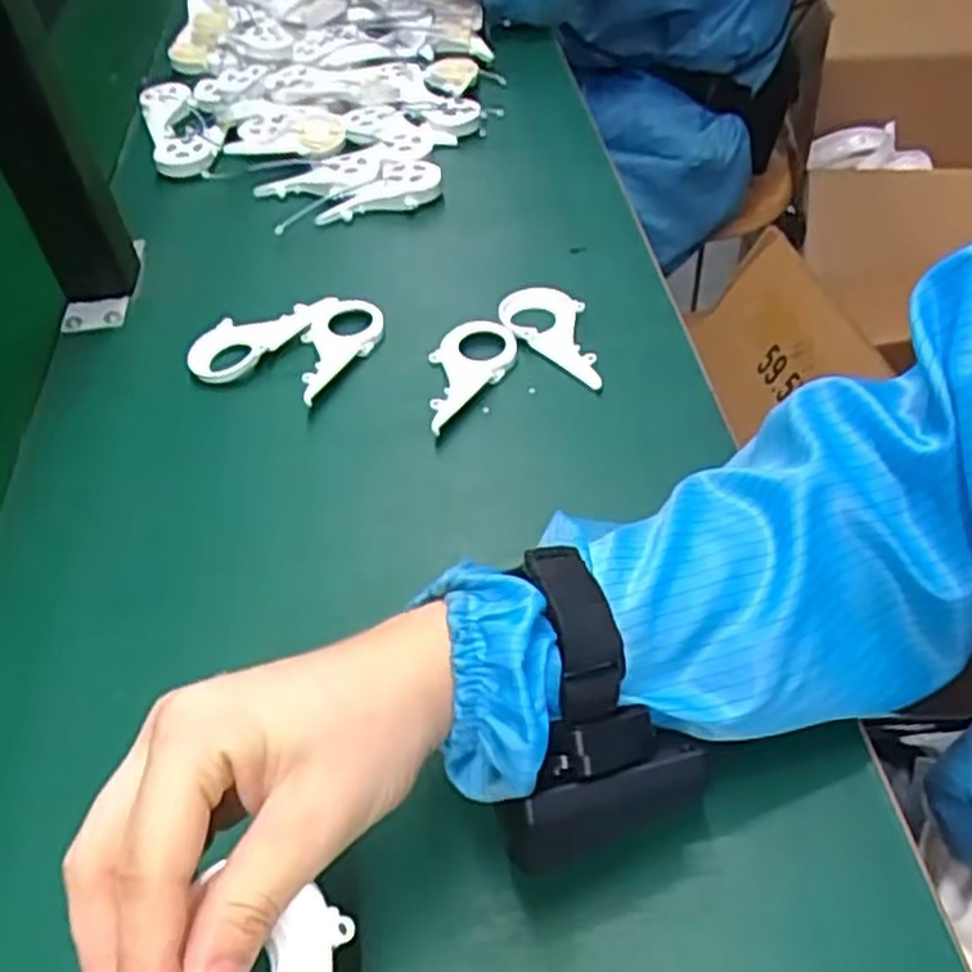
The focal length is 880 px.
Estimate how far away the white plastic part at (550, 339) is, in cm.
52.1
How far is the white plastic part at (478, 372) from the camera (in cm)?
49.8
